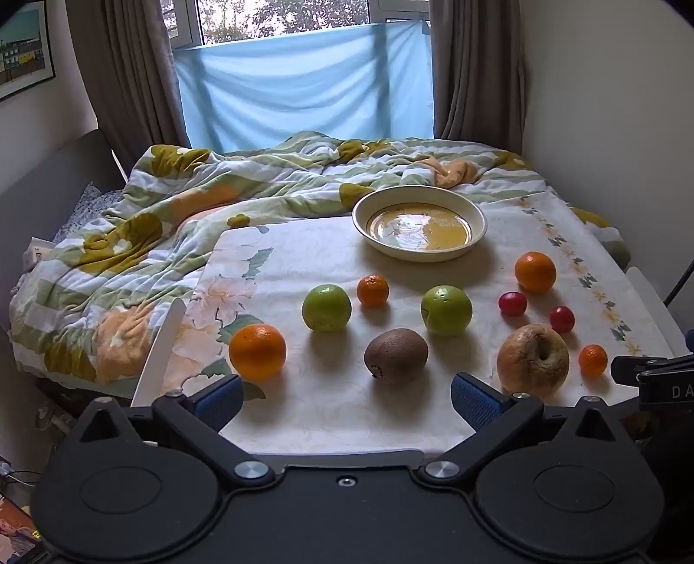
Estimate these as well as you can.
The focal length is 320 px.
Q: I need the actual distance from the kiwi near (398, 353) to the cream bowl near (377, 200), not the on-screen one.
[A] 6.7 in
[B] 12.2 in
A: B
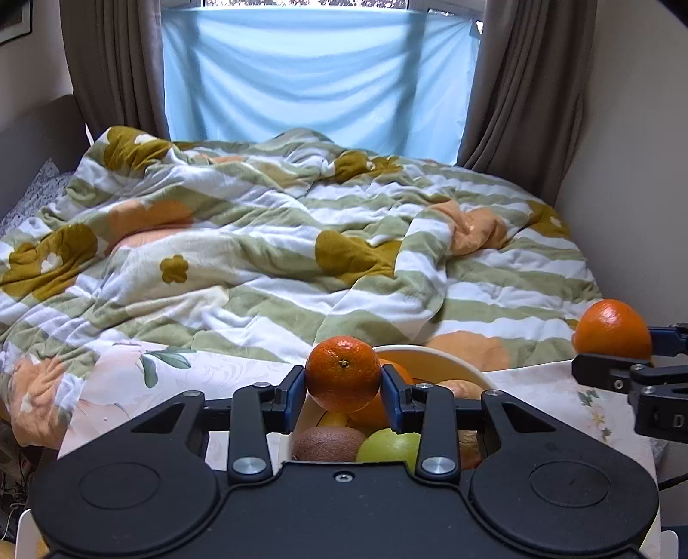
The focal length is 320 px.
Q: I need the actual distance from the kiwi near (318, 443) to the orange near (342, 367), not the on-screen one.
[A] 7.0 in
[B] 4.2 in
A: B
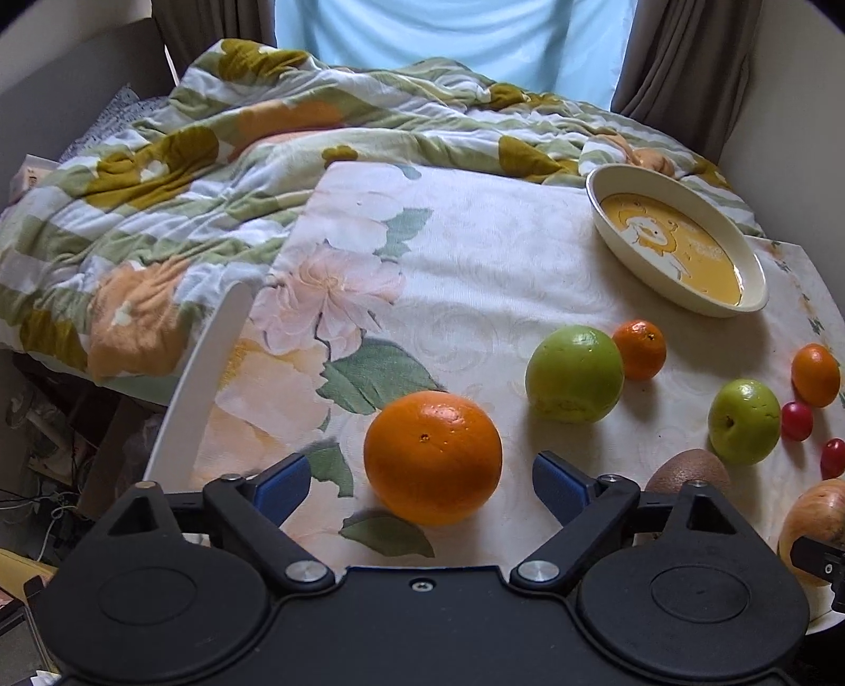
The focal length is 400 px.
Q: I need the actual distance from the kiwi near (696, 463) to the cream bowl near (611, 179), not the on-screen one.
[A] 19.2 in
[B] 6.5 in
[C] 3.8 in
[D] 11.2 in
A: D
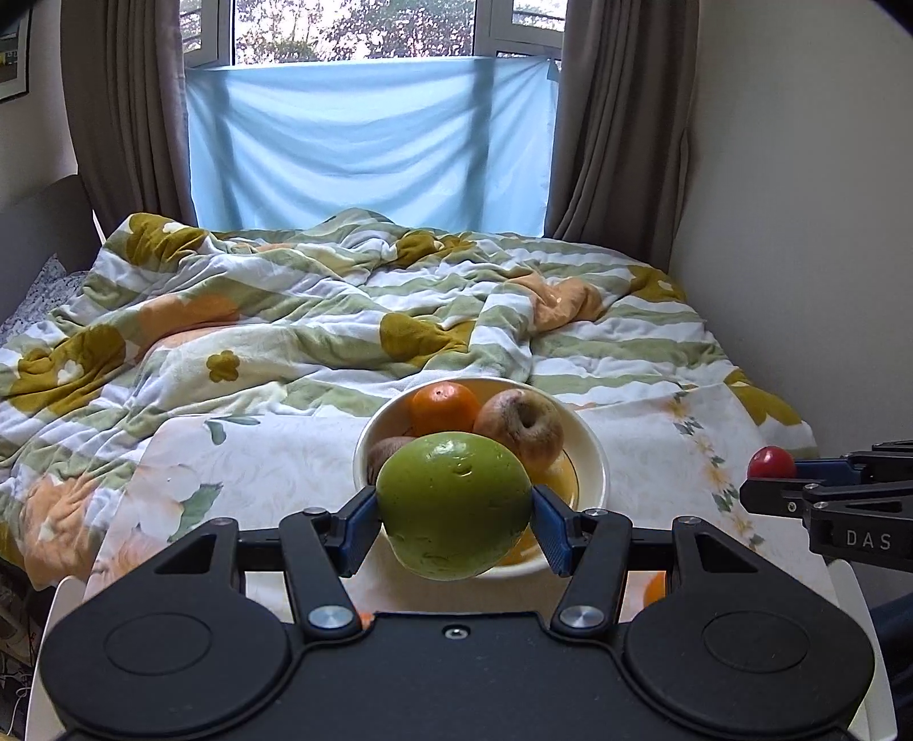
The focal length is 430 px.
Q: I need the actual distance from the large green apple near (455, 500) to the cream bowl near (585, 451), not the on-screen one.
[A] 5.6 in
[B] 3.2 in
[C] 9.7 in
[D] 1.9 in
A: C
